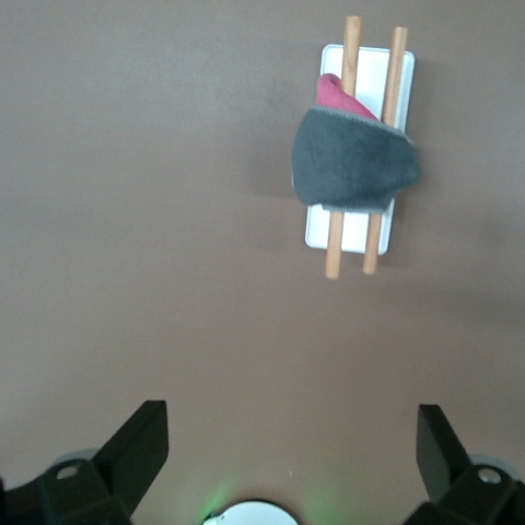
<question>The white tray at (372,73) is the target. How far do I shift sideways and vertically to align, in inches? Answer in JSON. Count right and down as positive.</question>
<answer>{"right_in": 3, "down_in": -10}</answer>
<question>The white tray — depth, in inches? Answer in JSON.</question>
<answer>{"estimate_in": 20}</answer>
